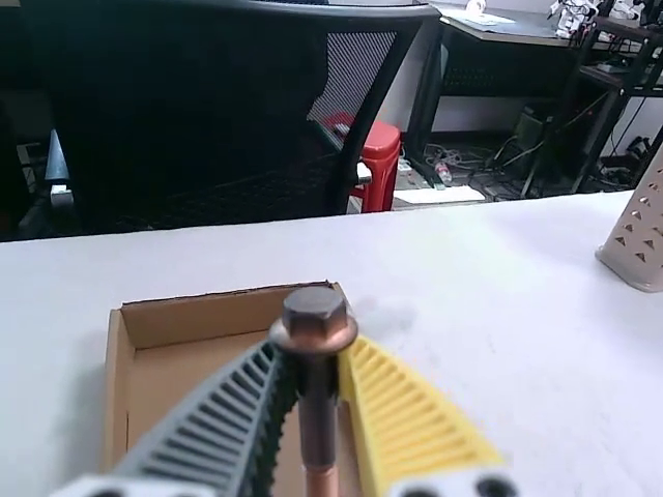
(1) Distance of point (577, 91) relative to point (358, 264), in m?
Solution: 1.824
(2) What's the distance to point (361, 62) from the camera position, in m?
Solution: 0.645
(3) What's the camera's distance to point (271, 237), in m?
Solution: 0.458
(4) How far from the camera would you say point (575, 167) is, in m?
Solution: 2.056
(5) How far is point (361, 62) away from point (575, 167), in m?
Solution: 1.745
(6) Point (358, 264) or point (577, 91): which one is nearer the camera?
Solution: point (358, 264)
